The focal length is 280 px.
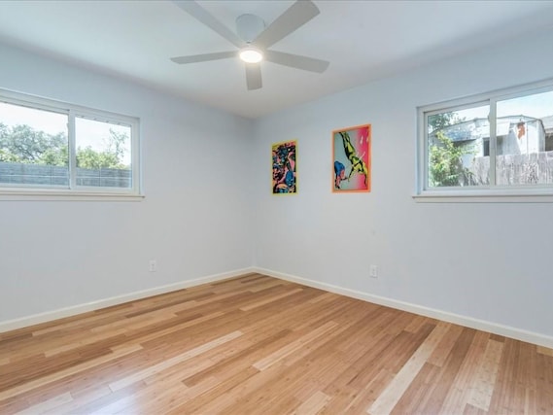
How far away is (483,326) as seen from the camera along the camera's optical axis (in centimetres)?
239

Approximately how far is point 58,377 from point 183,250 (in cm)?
194

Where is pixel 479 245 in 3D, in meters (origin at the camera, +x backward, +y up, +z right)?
(-2.42, -0.33, 1.80)

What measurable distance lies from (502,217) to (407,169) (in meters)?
0.92

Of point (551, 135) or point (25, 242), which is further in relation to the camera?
point (25, 242)

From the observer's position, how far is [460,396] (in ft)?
5.26

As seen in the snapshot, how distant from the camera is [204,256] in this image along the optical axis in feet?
12.9

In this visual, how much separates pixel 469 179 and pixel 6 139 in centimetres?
423

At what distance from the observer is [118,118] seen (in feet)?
10.6

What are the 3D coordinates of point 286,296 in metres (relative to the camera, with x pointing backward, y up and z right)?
(-3.35, -1.06, 0.12)

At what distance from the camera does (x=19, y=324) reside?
2.60 meters

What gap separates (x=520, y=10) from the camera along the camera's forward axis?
1.88m

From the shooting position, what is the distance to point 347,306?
3.01 metres

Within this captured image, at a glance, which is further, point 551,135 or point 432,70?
point 432,70

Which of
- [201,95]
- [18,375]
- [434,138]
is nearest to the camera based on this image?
[18,375]

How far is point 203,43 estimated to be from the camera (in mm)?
2376

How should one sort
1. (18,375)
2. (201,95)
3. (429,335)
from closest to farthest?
(18,375), (429,335), (201,95)

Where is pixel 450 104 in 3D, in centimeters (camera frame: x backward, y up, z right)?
(-265, 99, 168)

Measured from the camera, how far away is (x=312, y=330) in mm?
2456

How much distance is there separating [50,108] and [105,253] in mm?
1514

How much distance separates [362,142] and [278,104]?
1346 mm

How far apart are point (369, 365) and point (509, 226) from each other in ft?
5.36

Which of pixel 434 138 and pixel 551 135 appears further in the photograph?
pixel 434 138
